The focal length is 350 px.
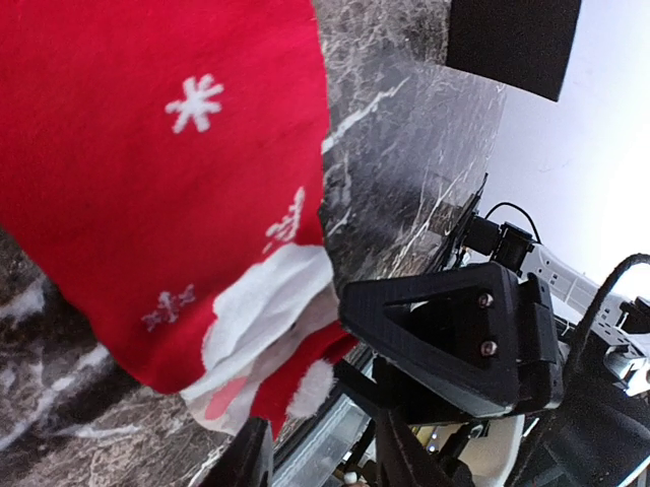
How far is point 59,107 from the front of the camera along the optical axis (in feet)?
0.137

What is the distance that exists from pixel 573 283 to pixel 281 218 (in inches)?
20.55

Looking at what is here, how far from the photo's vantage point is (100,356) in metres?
0.073

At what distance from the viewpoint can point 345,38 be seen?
0.102 m

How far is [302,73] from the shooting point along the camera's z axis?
7.8 centimetres

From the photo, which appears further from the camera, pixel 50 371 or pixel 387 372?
pixel 387 372

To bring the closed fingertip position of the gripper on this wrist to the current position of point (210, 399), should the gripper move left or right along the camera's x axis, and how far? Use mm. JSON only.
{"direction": "left", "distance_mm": 39}

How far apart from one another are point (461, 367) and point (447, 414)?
43 millimetres

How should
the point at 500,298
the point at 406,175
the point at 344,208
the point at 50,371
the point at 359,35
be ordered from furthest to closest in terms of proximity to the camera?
1. the point at 406,175
2. the point at 344,208
3. the point at 500,298
4. the point at 359,35
5. the point at 50,371

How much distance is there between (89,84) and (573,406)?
0.812 feet

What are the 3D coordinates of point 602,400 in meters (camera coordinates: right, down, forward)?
(0.168, 0.091, 0.142)

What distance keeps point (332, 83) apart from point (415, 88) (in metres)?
0.084

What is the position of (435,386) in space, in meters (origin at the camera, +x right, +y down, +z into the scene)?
(0.044, 0.053, 0.118)

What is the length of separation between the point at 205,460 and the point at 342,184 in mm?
146

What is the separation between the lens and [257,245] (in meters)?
0.093

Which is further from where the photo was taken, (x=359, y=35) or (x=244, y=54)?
(x=359, y=35)

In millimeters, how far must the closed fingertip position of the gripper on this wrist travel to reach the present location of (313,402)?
47

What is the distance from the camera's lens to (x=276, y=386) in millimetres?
132

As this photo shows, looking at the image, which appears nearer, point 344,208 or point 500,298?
point 500,298

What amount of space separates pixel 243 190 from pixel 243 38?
1.36 inches

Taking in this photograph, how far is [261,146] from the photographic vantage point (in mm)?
78

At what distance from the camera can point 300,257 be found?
12.0cm

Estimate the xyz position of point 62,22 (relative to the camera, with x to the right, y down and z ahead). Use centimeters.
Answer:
(-3.9, -3.4, 3.6)

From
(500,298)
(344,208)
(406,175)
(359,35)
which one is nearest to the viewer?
(359,35)

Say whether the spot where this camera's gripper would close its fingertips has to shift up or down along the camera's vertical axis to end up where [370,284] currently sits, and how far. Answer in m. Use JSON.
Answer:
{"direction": "up", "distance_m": 0.037}

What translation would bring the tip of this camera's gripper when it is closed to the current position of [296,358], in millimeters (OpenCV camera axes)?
(-10, -5, 47)

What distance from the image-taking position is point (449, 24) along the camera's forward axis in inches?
6.84
